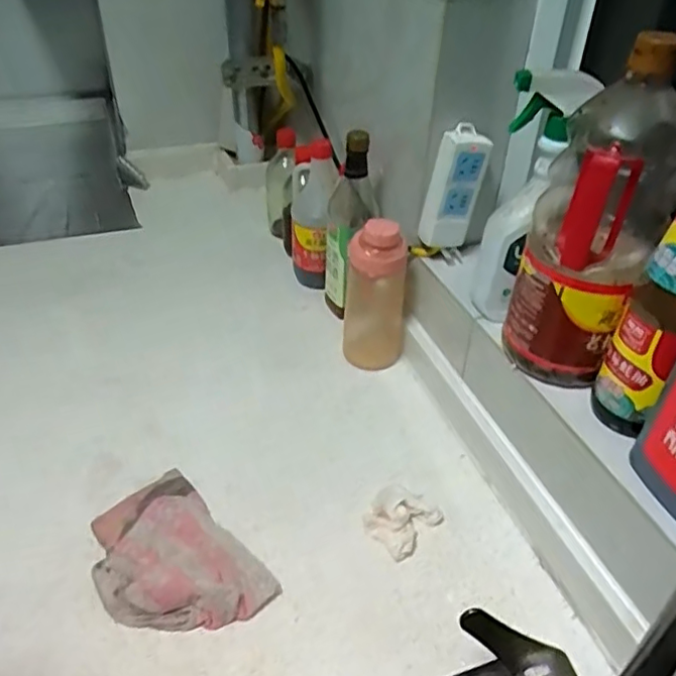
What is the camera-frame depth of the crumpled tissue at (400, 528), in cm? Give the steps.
Edges: (421, 496), (379, 542)
Actual size across the line of sight ≈ 6.2 cm
Apparent size = √((421 − 379)² + (542 − 496)²) = 62 px
Focal length ≈ 610 px
Distance from the camera = focal length × actual size ÷ apparent size = 610 × 6.2 ÷ 62 = 61.0 cm
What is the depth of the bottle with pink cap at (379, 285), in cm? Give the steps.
Edges: (379, 217), (371, 371)
Actual size across the line of sight ≈ 18.9 cm
Apparent size = √((379 − 371)² + (371 − 217)²) = 154 px
Distance from the camera = focal length × actual size ÷ apparent size = 610 × 18.9 ÷ 154 = 74.9 cm
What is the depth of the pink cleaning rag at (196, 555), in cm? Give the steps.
Edges: (131, 494), (241, 621)
Actual size across the line of sight ≈ 15.3 cm
Apparent size = √((241 − 131)² + (621 − 494)²) = 168 px
Distance from the camera = focal length × actual size ÷ apparent size = 610 × 15.3 ÷ 168 = 55.6 cm
